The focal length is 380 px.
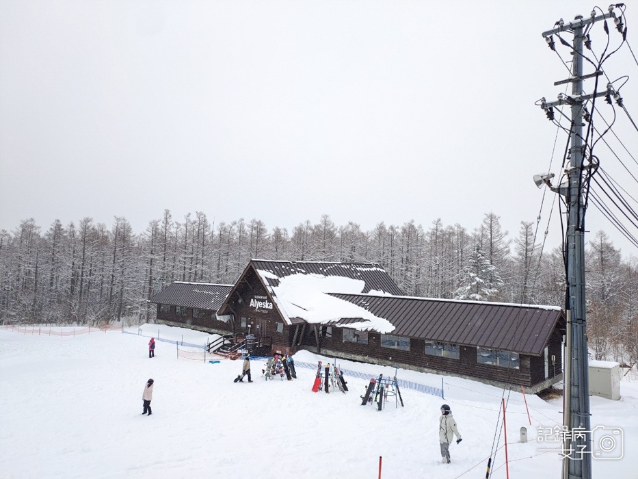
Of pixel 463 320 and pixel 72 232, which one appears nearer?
pixel 463 320

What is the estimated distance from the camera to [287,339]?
29.2 m

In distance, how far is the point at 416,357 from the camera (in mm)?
23609

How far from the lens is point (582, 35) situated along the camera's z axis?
9.35m

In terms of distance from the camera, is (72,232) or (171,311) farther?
(72,232)

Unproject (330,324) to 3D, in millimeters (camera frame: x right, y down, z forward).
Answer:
(844, 6130, 27297)

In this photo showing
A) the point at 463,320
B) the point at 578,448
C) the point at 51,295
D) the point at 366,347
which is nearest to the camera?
the point at 578,448

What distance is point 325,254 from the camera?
63.8m

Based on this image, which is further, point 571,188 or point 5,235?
point 5,235

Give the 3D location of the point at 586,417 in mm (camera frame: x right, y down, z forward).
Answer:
(5624, 3747, 7910)

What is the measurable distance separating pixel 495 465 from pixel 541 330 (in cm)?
1116

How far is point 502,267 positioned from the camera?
5744 cm

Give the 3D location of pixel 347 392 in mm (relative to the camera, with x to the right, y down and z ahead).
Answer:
(1346, 7163, 17625)

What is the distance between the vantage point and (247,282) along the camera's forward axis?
33.1m

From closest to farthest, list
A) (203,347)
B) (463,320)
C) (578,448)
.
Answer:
1. (578,448)
2. (463,320)
3. (203,347)

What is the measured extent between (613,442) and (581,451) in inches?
238

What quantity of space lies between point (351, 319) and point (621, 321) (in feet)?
107

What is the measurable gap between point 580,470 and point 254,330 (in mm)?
26902

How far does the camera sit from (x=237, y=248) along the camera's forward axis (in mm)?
62281

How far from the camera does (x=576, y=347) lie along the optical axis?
26.4 ft

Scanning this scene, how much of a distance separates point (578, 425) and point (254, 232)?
62.9 m

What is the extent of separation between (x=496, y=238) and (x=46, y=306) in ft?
227

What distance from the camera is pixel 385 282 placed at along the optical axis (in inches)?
1550
